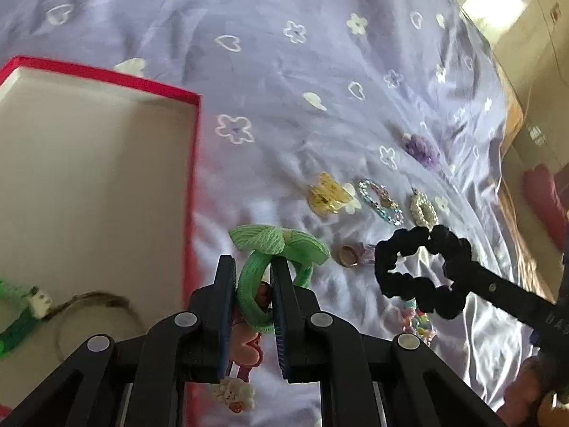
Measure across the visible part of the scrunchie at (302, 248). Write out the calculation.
Real span ≈ 3.7 cm
Edge pixels: (237, 300), (291, 229)
Span in pixels = √((291 - 237)² + (300 - 229)²) = 89 px
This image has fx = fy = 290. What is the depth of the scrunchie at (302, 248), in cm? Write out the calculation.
Depth = focal length × real span / span in pixels = 290 × 3.7 / 89 = 12.1 cm
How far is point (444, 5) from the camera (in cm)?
48.2
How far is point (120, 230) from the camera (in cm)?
19.0
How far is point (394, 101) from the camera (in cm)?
52.3
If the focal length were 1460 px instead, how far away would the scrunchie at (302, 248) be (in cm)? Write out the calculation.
Depth = focal length × real span / span in pixels = 1460 × 3.7 / 89 = 60.7 cm
